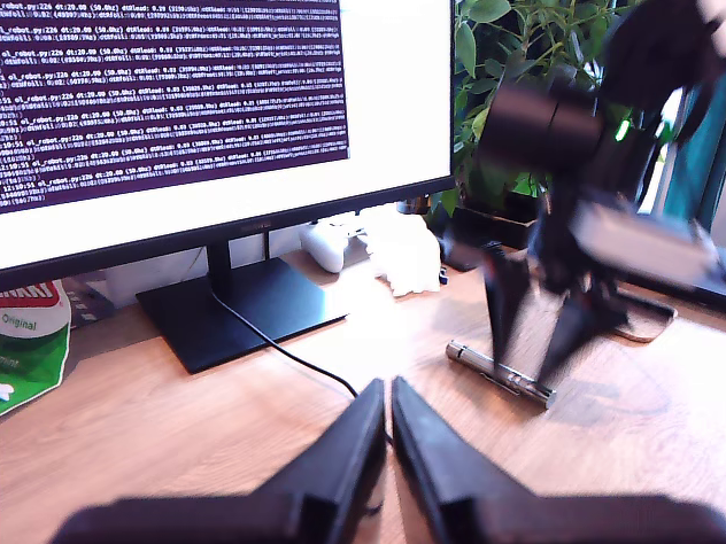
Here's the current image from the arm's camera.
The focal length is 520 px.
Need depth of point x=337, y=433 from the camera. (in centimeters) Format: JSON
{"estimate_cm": 10.0}
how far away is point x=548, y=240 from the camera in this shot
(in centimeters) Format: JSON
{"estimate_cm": 35.8}
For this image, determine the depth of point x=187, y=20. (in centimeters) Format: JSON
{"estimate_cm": 43.2}
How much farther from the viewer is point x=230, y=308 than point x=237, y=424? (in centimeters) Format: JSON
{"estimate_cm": 14.2}
